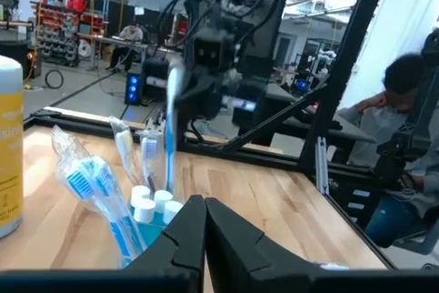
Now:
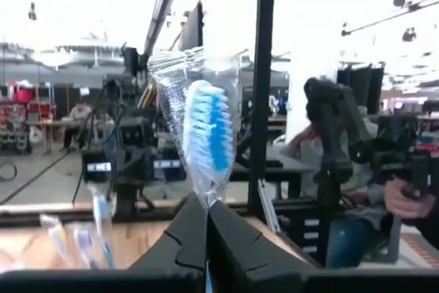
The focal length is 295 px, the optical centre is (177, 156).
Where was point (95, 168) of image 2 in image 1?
[155, 83]
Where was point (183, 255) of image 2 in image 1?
on the gripper
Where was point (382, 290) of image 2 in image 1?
on the gripper
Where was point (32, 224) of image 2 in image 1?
[80, 130]
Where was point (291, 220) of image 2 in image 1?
[339, 186]
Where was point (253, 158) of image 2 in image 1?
[319, 113]
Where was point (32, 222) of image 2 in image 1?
[81, 128]
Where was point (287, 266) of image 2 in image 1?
on the gripper
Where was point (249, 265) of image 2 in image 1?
on the gripper
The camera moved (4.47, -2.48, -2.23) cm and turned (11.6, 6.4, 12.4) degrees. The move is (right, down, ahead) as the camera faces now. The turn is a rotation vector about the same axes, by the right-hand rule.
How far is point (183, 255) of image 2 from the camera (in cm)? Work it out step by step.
Same point in image 1: it moves with the camera, so can't triangulate
Estimated depth: about 6.4 cm
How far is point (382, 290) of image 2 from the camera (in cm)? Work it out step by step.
Same point in image 1: it moves with the camera, so can't triangulate
Estimated depth: about 3.5 cm
